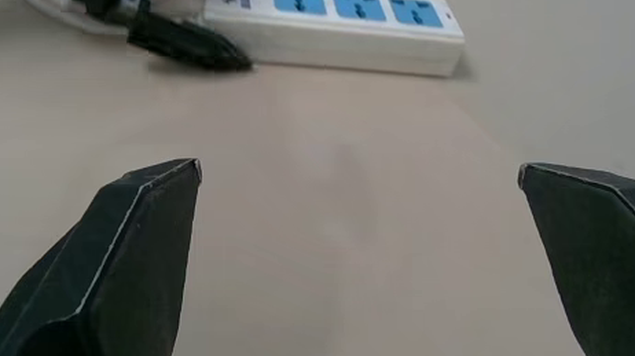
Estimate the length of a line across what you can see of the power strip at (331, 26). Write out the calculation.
Real size ≈ 18.1 cm
Edge pixels: (204, 11), (463, 43)
Size in pixels = √((463 - 204)² + (43 - 11)²) = 261 px
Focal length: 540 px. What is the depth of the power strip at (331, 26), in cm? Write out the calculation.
Depth = focal length · real size / size in pixels = 540 · 18.1 / 261 = 37.4 cm
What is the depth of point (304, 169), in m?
0.306
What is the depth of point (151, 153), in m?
0.287
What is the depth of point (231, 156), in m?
0.300
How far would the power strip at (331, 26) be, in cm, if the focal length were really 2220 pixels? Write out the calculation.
Depth = focal length · real size / size in pixels = 2220 · 18.1 / 261 = 154.0 cm
